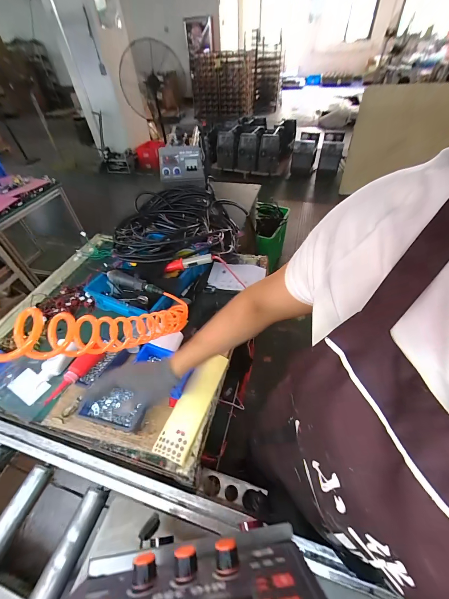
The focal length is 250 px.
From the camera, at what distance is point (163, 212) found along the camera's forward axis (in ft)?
3.687

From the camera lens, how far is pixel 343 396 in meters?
0.211

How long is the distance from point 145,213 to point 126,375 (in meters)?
0.869

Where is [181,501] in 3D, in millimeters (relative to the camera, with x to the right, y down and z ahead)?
(-88, 409, 504)

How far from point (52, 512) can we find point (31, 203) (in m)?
1.691

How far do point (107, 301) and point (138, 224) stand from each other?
44.4 cm

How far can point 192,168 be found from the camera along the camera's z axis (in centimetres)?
110.6

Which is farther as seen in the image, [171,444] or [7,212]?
[7,212]

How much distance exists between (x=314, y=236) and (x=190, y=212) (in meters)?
0.952

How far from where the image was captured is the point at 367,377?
199 mm

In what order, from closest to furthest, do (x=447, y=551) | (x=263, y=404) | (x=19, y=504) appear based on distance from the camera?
(x=447, y=551), (x=19, y=504), (x=263, y=404)

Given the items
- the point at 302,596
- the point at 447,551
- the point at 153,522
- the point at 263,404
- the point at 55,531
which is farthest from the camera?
the point at 263,404

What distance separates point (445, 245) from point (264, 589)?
0.304 metres

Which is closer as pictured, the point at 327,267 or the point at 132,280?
the point at 327,267

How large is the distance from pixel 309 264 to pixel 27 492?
0.735m

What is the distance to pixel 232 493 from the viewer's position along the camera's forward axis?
1.827 ft

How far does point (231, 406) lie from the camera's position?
1.019 metres

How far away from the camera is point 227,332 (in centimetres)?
44.2

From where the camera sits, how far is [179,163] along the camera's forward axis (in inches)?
42.67

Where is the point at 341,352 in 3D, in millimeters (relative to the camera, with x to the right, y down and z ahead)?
(101, 45, 215)

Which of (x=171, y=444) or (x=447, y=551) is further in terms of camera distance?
(x=171, y=444)

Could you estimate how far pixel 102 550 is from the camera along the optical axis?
1.536 ft

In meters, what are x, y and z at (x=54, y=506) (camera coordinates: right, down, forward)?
(-0.693, 0.843, 1.008)
